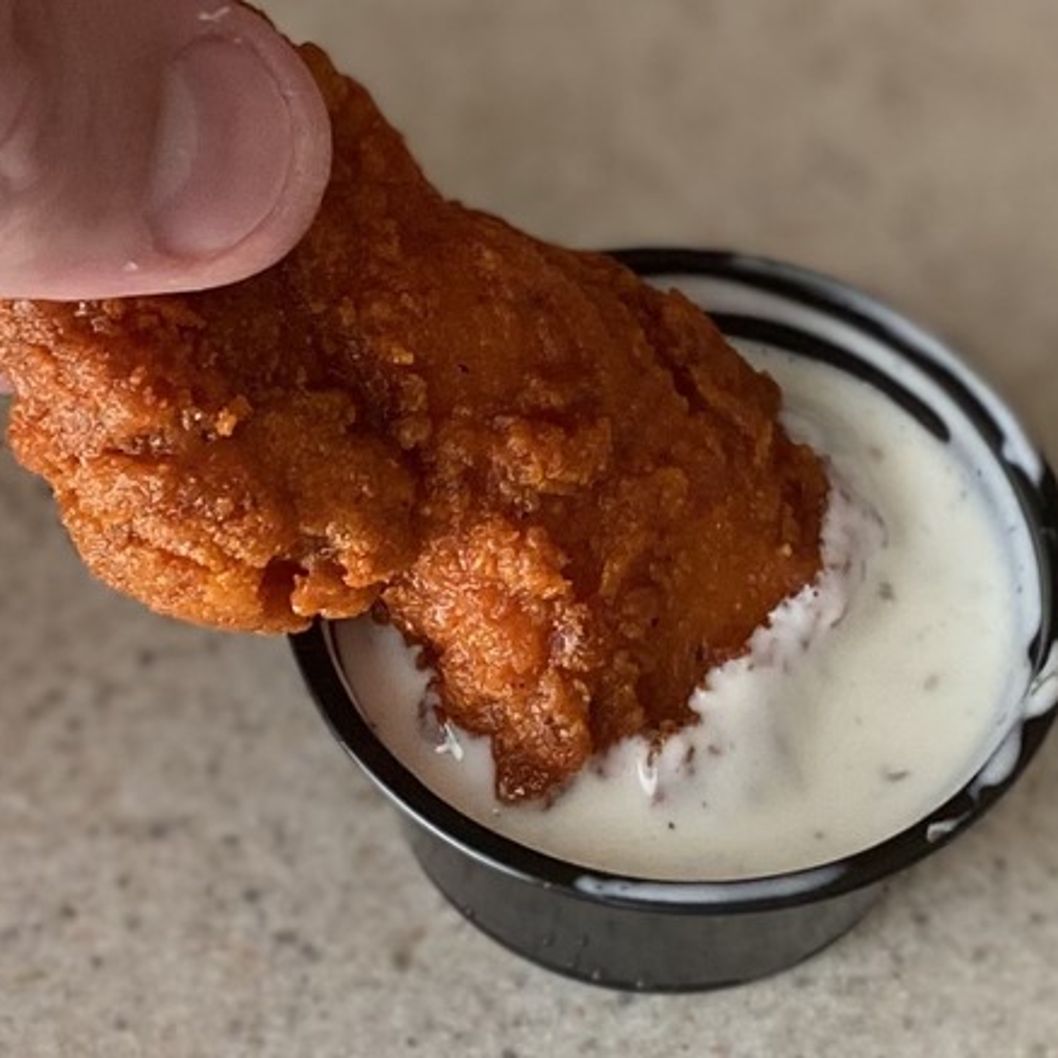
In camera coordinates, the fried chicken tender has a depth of 8.7 inches.
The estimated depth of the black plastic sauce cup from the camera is 8.6 inches.
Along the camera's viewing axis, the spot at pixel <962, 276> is 11.6 inches out.
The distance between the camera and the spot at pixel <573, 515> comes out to 8.8 inches.
